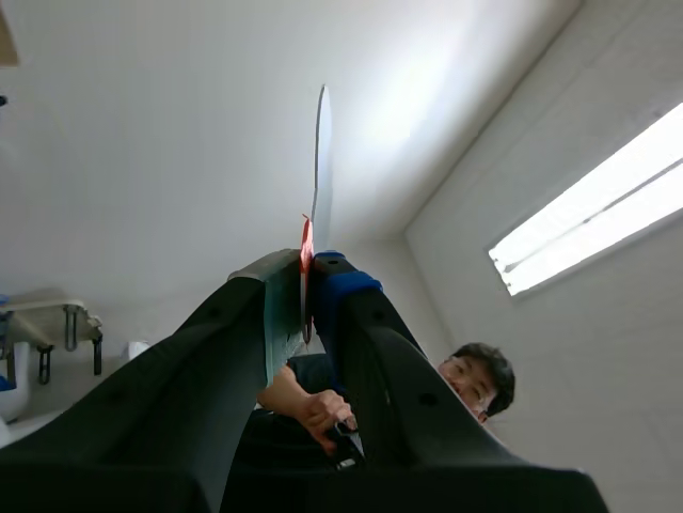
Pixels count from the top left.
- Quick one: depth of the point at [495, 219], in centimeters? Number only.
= 184.1
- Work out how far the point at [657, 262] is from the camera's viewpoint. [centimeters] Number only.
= 122.1
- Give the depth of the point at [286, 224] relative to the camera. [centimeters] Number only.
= 203.7
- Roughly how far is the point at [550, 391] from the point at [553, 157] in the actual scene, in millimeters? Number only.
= 1035
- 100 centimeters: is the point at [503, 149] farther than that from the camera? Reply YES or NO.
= YES.
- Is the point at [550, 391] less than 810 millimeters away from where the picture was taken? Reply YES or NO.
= NO.
